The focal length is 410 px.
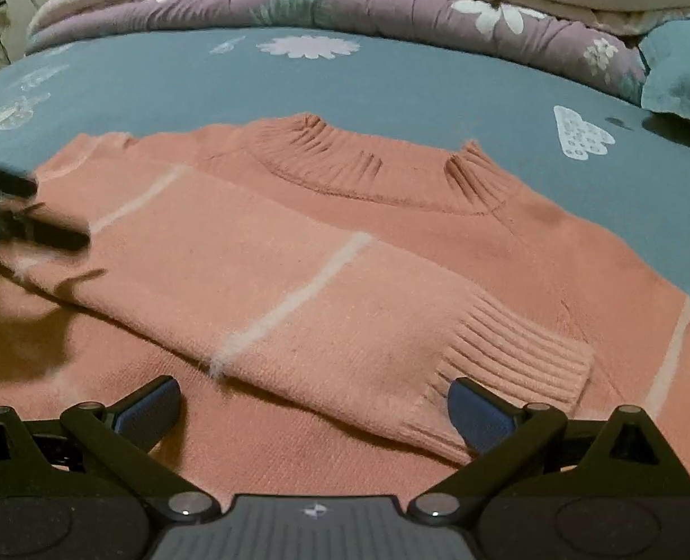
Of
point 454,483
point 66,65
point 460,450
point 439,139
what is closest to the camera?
point 454,483

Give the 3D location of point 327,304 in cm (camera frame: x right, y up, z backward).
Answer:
(-0.7, -1.0, -16.3)

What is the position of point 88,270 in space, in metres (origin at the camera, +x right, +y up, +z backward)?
(-0.128, 0.005, -0.182)

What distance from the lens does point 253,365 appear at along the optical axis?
0.463ft

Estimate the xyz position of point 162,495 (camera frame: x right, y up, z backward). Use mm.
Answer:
(-29, -36, -57)

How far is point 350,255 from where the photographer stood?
0.186 metres

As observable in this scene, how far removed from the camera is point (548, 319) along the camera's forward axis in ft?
0.537

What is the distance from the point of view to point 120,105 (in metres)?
0.396

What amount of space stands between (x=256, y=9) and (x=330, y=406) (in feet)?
2.575

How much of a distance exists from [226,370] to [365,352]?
0.050m

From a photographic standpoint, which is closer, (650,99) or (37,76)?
(650,99)

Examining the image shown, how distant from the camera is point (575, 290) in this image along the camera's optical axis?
0.584 feet

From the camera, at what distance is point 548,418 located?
8.5 centimetres

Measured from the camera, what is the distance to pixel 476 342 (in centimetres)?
15.1

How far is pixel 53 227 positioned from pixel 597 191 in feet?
1.178

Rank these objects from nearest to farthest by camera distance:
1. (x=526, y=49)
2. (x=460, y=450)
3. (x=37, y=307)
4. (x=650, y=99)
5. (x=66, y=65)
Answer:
1. (x=460, y=450)
2. (x=37, y=307)
3. (x=650, y=99)
4. (x=526, y=49)
5. (x=66, y=65)

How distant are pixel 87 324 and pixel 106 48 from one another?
0.828 metres

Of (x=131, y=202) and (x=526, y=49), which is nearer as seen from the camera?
(x=131, y=202)

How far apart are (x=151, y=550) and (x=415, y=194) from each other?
0.224 meters

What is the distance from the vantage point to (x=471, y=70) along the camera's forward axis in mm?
486

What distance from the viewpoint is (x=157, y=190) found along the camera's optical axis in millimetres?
236

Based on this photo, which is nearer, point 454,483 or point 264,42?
point 454,483

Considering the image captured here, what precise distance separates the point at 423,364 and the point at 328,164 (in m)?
0.161
